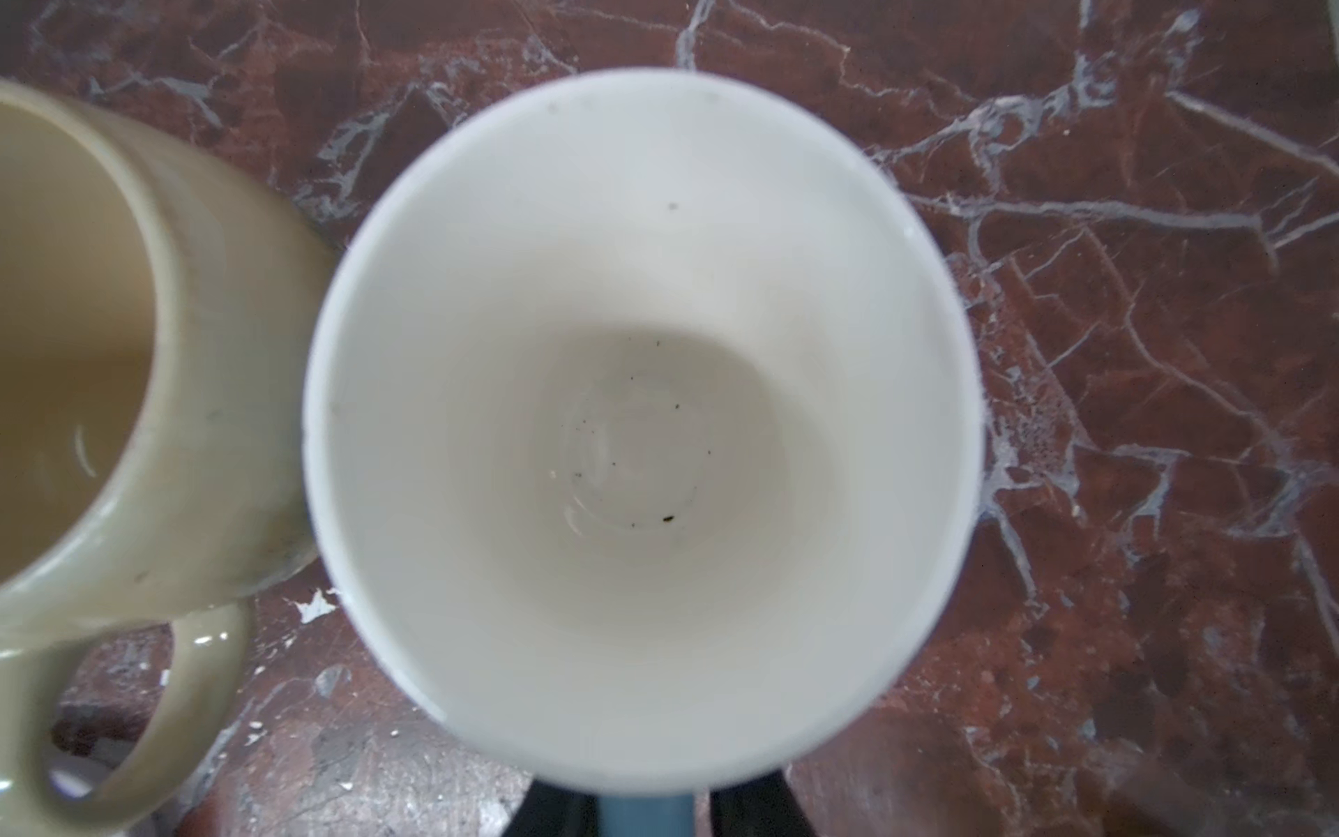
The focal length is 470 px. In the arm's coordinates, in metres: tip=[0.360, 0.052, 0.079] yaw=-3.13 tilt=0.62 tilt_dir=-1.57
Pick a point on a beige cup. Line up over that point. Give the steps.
Beige cup: at (164, 271)
Spot straight below the gripper: (645, 691)
Error right in the image ≈ -0.077 m
Error up in the image ≈ 0.069 m
Image right, in the arm's axes = (cos(yaw), sin(yaw)) = (cos(-3.13), sin(-3.13)) = (-1.000, -0.012)
Image up, in the arm's axes = (-sin(yaw), cos(yaw)) = (0.012, -1.000)
Move = error right × image right + error up × image up = -0.077 × (-1.000, -0.012) + 0.069 × (0.012, -1.000) = (0.078, -0.068) m
New position = tip + move = (0.360, 0.052) + (0.078, -0.068) = (0.438, -0.016) m
Distance to move = √(0.078² + (-0.068)²) = 0.103 m
Lined up to begin with (within 0.02 m)? 0.103 ≥ 0.02, so no
